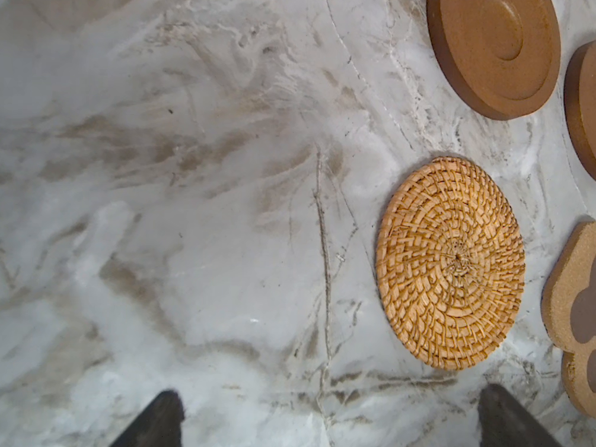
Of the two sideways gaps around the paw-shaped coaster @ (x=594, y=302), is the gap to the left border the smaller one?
no
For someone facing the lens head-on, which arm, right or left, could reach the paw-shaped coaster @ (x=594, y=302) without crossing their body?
left
